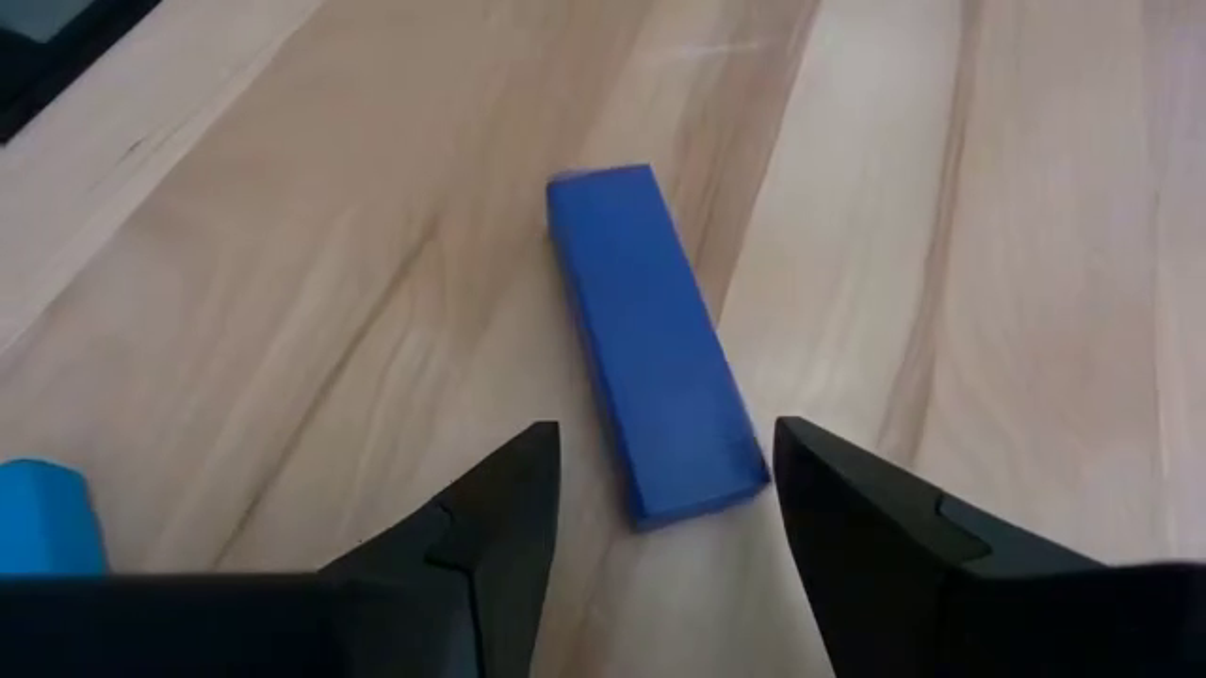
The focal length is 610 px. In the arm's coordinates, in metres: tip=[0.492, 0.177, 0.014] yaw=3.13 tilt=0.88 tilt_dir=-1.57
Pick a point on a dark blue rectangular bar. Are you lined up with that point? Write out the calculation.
Dark blue rectangular bar: at (652, 345)
Spot straight below the gripper: (666, 447)
Gap right in the picture ≈ -0.002 m
Gap up in the picture ≈ 0.019 m
Picture right, in the arm's axes = (cos(yaw), sin(yaw)) = (cos(3.13), sin(3.13)) = (-1.000, 0.012)
Picture up, in the arm's axes = (-sin(yaw), cos(yaw)) = (-0.012, -1.000)
Move = gap right × picture right + gap up × picture up = -0.002 × (-1.000, 0.012) + 0.019 × (-0.012, -1.000) = (0.002, -0.019) m
New position = tip + move = (0.492, 0.177) + (0.002, -0.019) = (0.494, 0.158) m
Length of the move = √(0.002² + (-0.019)²) = 0.019 m
Lined up (within 0.02 m)? 0.019 < 0.02, so yes
